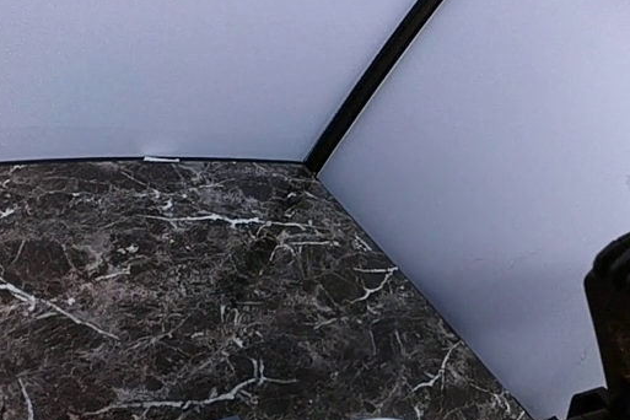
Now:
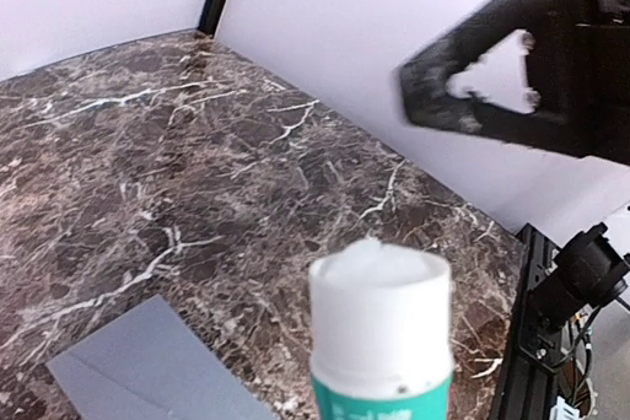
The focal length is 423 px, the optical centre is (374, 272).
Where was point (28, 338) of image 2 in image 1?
[118, 415]
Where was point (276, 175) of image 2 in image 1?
[351, 334]
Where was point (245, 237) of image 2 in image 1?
[316, 386]
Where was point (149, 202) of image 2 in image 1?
[242, 330]
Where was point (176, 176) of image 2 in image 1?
[268, 313]
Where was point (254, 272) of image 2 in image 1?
[319, 419]
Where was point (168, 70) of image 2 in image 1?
[276, 203]
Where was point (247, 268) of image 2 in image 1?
[313, 414]
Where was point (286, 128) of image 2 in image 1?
[366, 290]
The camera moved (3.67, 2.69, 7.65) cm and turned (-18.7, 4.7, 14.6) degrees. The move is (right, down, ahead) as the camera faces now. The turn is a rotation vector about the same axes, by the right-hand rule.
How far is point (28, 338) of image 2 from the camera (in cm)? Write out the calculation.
In image 1: (118, 415)
Lens distortion: too large to triangulate
Estimated depth ≈ 23.1 cm
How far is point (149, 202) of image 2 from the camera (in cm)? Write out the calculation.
In image 1: (242, 330)
Lens distortion: too large to triangulate
Estimated depth ≈ 36.2 cm
